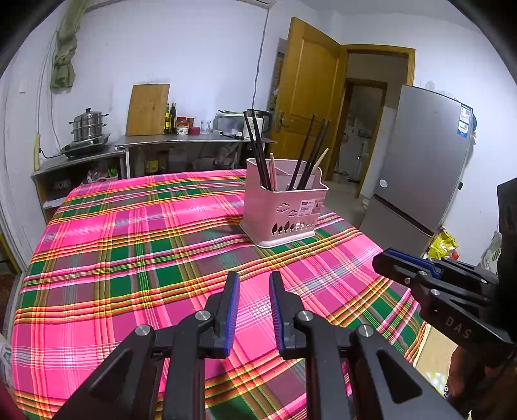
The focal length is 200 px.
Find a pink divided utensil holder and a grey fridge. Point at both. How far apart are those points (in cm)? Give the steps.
Pink divided utensil holder: at (280, 216), depth ≈ 34.7 cm
Grey fridge: at (417, 185), depth ≈ 83.3 cm
Gap across the image ≈ 89.0 cm
Depth gap = 83.3 − 34.7 = 48.6 cm
Total distance = √(gap across the image² + depth gap²) = √(89.0² + 48.6²) = 101.4 cm
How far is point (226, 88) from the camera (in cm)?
146.3
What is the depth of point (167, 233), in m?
0.356
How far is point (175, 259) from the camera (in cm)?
30.3
